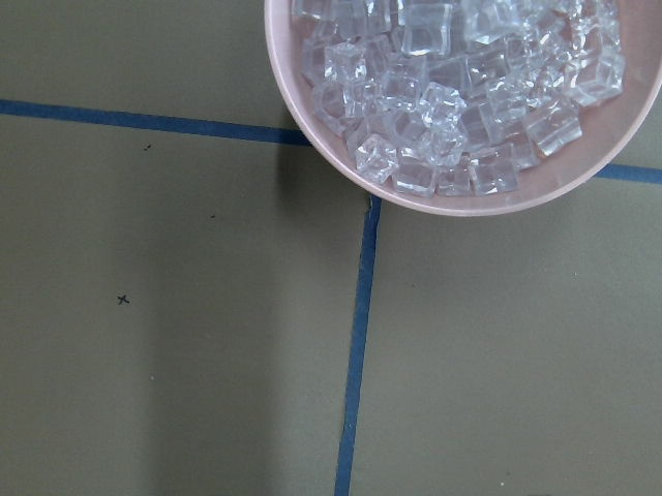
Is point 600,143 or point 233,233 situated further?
point 233,233

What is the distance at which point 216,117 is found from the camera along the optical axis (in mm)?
331

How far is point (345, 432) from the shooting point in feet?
1.11

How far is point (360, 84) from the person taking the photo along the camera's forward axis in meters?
0.27

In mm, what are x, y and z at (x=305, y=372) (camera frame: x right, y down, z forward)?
(-19, 89, 338)

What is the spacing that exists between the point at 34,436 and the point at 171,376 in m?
0.11

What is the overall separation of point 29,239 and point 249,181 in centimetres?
16.0

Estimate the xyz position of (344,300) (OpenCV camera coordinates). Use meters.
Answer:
(0.009, 0.038, 0.336)

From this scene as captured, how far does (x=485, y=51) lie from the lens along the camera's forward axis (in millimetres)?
266

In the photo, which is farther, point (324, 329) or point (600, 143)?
point (324, 329)

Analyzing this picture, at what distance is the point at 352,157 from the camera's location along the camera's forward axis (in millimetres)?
271

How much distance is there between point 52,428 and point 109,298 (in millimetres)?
103

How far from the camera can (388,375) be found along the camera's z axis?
1.110ft

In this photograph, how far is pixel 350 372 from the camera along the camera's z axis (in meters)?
0.34

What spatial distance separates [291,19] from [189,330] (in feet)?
0.70

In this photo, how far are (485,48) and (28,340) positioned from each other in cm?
35.6

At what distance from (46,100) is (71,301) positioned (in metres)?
0.14

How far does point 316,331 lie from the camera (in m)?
0.34

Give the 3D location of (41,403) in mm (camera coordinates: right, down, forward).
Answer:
(-206, 112, 339)

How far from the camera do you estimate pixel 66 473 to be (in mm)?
340

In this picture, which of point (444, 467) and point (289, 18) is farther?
point (444, 467)
